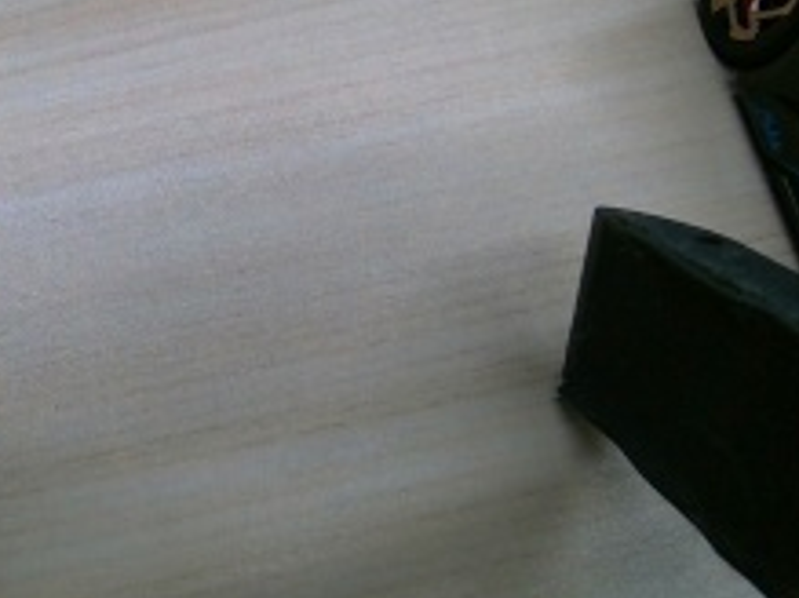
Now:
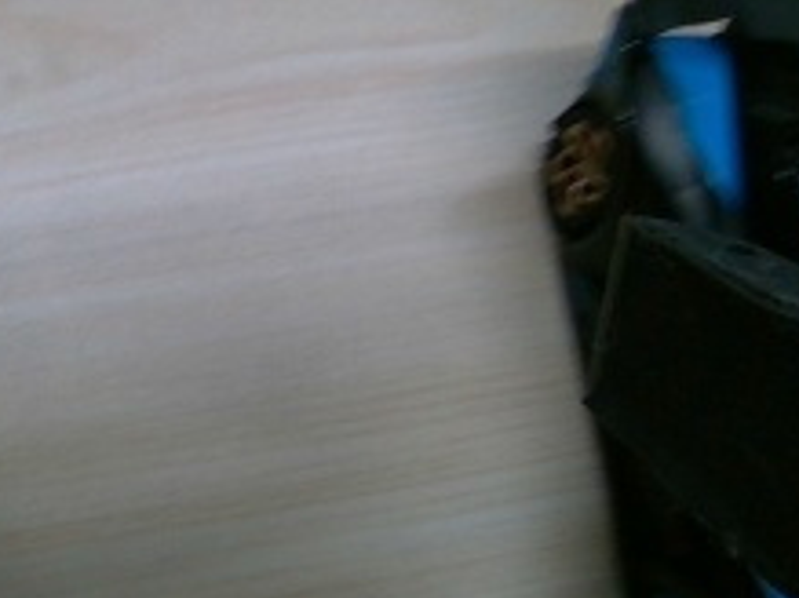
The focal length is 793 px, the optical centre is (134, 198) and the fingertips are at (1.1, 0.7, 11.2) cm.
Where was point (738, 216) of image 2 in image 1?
out of view
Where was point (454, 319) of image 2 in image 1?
[613, 173]
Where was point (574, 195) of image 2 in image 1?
[753, 14]
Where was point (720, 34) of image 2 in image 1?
out of view
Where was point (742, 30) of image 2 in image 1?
out of view
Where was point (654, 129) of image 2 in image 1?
out of view
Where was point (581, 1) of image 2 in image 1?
out of view
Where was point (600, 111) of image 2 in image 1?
out of view
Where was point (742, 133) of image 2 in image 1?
out of view
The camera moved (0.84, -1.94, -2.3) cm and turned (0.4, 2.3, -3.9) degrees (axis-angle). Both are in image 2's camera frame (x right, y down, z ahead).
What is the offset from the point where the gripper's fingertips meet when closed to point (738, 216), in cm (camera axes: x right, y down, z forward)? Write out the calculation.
In image 1: out of view, so can't triangulate
Depth ≈ 10.7 cm
Right of the camera ≈ 8.3 cm
Down from the camera ≈ 0.2 cm
From the fingertips = (right, down, depth) - fingertips = (8.3, 0.2, 10.7) - (1.1, 0.7, 11.2) = (7.2, -0.5, -0.5) cm
Would the fingertips close on that exact spot? no
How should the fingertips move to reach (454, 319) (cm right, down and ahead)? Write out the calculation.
In image 1: (613, 173)
Lens distortion: small
Without the rotation = (613, 173) rotated by (-0.4, -2.3, 3.9) degrees = (571, 210)
Parallax in x = 571 - 454 = 117 px
Pixels from centre = 571 - 134 = 437 px
Depth = (focal length · move right - pixels from centre · move ahead) / parallax = (793 · 0.84 - 437 · (-2.3)) / 117 = (666.12 - (-1005.1)) / 117 = 1671.22 / 117 = 14.3 cm
Right of the camera = (x - centre x) · depth / focal length = (454 - 134) · 14.3 / 793 = 5.8 cm
Down from the camera = (y - centre y) · depth / focal length = (319 - 198) · 14.3 / 793 = 2.2 cm
From the fingertips = (right, down, depth) - fingertips = (5.8, 2.2, 14.3) - (1.1, 0.7, 11.2) = (4.7, 1.5, 3.1) cm
Would the fingertips close on that exact spot? no
